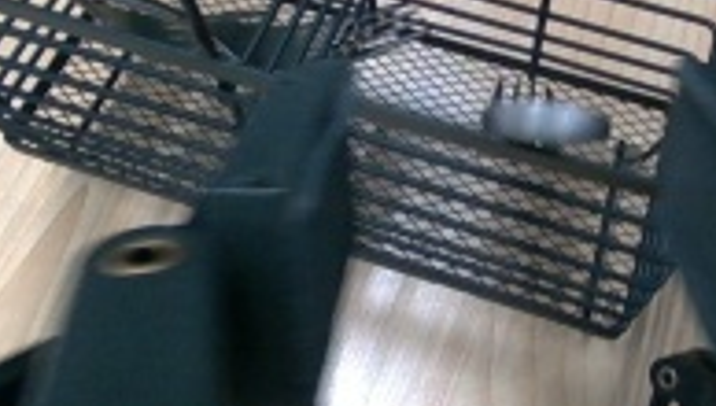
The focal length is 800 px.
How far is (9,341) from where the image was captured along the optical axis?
27.3cm

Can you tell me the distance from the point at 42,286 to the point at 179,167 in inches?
2.32

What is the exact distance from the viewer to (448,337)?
0.846ft

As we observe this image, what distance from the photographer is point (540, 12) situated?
25.8 centimetres

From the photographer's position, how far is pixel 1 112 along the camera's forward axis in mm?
262

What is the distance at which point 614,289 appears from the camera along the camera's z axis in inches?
9.76

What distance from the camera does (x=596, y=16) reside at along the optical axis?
0.293 metres

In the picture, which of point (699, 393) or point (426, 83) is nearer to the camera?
point (699, 393)

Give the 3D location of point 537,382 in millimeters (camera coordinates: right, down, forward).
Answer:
(56, 56, 250)

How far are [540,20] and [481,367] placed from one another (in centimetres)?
11.6

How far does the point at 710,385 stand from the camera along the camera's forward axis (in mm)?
184

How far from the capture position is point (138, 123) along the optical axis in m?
0.291

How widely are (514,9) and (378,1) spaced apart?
56 mm

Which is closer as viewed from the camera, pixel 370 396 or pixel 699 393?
pixel 699 393

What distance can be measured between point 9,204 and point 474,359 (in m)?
0.167

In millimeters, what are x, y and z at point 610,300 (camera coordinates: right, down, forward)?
(78, 30, 241)
